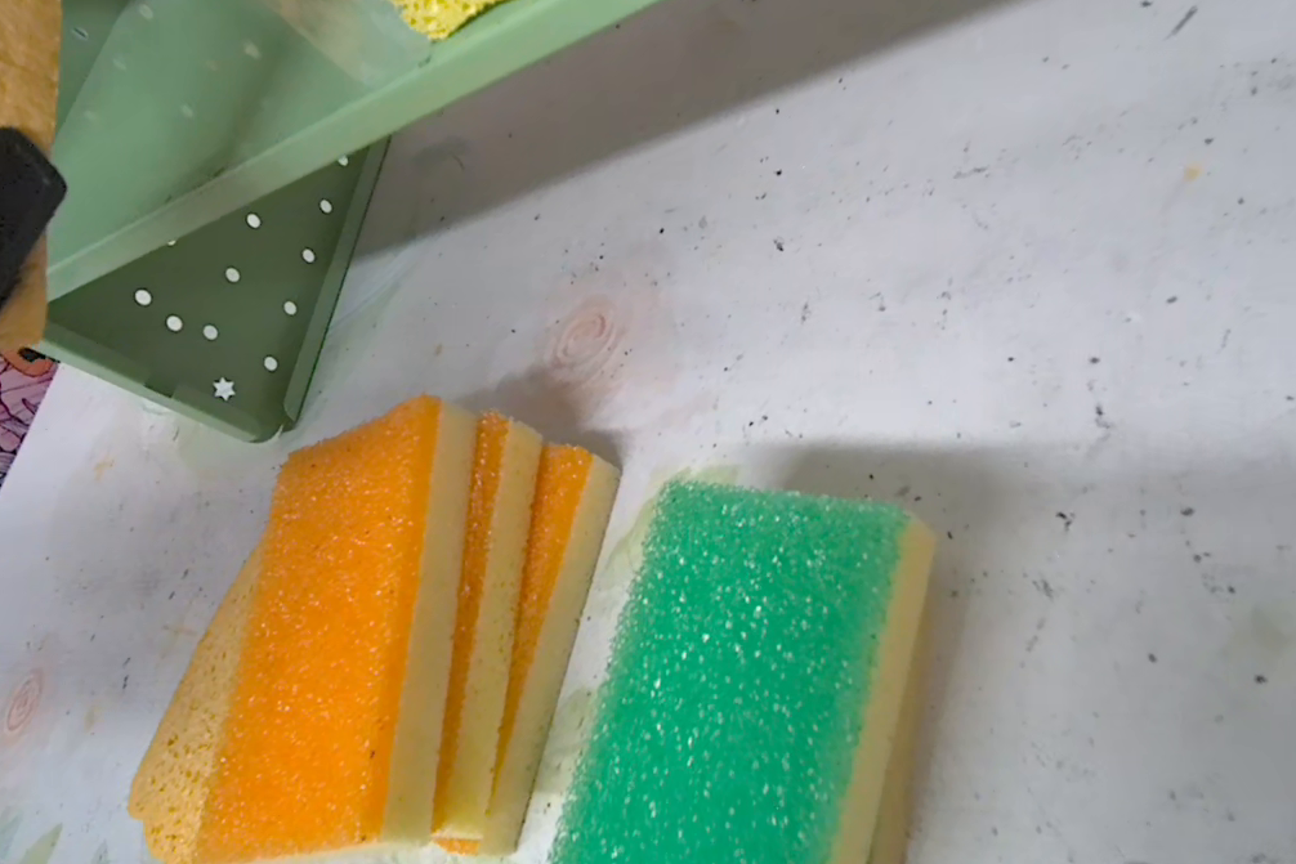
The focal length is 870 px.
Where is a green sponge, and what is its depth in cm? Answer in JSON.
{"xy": [713, 849], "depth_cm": 17.9}
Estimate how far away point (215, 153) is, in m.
0.250
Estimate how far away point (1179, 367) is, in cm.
21.1
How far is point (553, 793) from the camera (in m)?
0.258
